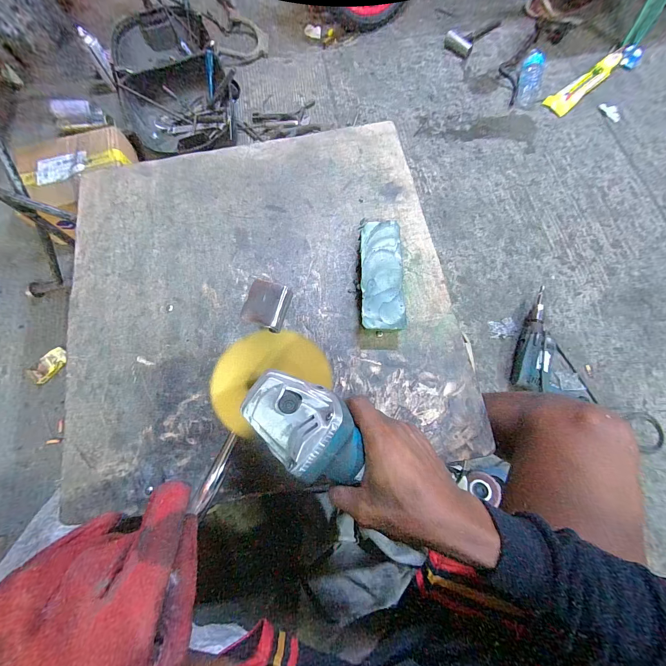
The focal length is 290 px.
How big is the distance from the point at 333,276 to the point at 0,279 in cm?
127.0

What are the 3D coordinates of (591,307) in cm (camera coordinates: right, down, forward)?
(81.9, -8.0, 91.5)

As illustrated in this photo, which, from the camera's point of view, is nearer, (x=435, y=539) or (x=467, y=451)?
(x=435, y=539)

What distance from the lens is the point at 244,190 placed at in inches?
20.58

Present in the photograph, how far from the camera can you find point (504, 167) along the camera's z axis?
3.599ft

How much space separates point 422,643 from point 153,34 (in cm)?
208.2

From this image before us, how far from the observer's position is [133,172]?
55.0 centimetres

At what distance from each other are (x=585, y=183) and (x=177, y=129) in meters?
1.560

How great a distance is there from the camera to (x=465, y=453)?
1.305 feet

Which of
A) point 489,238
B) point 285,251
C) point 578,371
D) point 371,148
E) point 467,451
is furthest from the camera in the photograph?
point 489,238

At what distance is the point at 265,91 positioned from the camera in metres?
1.265

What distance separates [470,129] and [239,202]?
1.131 metres

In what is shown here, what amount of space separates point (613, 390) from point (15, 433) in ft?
5.877

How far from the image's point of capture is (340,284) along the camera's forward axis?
0.464 metres

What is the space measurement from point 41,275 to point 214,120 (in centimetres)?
83.9

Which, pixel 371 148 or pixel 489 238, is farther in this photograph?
pixel 489 238

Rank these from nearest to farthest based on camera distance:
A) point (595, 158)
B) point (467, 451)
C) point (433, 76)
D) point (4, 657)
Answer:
point (4, 657)
point (467, 451)
point (595, 158)
point (433, 76)

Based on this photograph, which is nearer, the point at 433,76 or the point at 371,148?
the point at 371,148

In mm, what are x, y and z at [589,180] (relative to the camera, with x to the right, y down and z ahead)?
(963, -573, 1083)

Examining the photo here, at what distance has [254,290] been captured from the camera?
0.810 feet

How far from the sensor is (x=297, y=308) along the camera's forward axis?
0.454m

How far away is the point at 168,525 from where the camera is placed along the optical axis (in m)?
0.204

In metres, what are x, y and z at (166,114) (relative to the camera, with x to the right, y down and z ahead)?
(-0.644, -0.846, 1.117)
